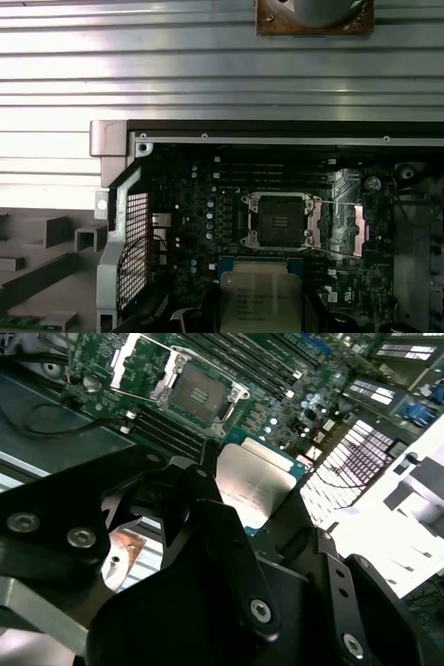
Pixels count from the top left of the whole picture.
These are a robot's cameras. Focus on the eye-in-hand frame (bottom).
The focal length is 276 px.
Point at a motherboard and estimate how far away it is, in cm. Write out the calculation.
Position in the image: (291, 381)
Edges: (62, 396), (340, 396)
Apparent size = 340 - 62 = 278 px
Physical size ≈ 32.6 cm
Depth = focal length * physical size / apparent size = 276 * 32.6 / 278 = 32.4 cm
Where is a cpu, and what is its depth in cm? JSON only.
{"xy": [260, 481], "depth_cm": 14.7}
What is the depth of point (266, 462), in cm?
14.7
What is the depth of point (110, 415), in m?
0.332
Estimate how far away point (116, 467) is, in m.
0.096
